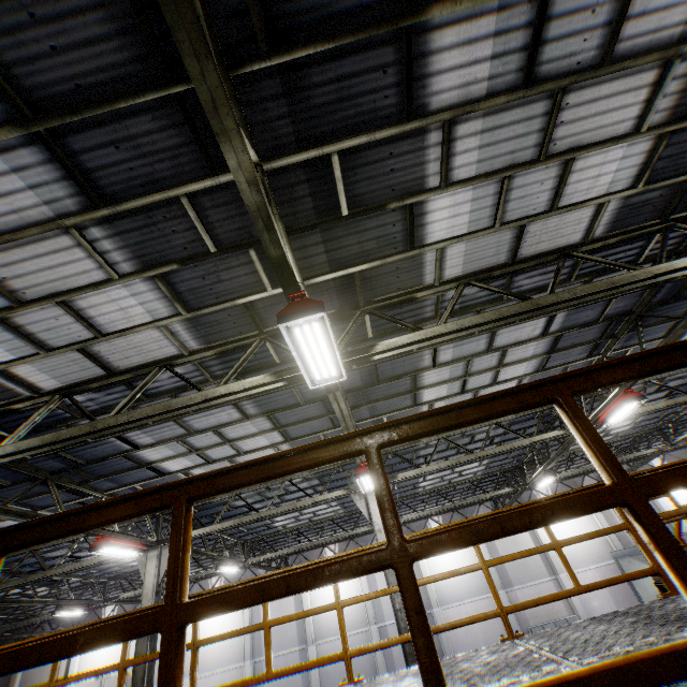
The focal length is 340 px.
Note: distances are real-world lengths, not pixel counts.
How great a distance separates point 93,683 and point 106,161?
29347mm

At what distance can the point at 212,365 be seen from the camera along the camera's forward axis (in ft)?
22.3

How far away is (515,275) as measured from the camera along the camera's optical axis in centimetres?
664

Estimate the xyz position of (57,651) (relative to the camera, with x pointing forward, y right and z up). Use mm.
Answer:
(1438, -1198, -1288)

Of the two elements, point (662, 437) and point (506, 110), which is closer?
point (506, 110)

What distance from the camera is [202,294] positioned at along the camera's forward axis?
5426mm

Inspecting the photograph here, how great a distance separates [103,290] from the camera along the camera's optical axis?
5.00m

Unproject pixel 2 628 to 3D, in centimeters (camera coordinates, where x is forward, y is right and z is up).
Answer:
(1783, -1769, -1479)

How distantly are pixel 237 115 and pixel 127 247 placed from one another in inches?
91.5

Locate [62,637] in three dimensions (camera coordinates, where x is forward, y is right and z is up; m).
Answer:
(1.47, -1.20, -1.25)

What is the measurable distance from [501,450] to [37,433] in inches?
502

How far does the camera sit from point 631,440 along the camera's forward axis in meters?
19.6

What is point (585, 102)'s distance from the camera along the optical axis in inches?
172

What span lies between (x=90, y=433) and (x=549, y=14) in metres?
8.26

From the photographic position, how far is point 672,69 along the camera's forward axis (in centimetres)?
421

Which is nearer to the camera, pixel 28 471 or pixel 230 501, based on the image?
pixel 28 471

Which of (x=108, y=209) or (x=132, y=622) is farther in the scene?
(x=108, y=209)

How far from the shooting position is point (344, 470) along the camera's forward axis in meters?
13.1

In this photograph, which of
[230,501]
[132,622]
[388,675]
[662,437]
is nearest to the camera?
[132,622]

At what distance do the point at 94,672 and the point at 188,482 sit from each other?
527 cm

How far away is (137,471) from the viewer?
31.7 feet

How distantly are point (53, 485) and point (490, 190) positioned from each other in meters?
11.7

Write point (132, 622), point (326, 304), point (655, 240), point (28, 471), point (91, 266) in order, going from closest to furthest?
point (132, 622), point (91, 266), point (326, 304), point (655, 240), point (28, 471)
